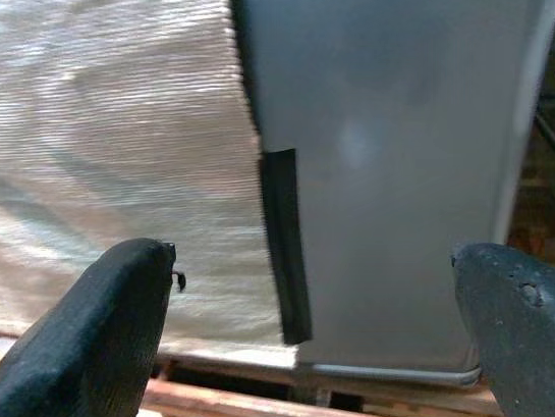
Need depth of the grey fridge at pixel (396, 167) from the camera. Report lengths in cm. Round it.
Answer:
19
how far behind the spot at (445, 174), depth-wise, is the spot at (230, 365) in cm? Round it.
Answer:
10
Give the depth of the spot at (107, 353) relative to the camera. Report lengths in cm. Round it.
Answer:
7
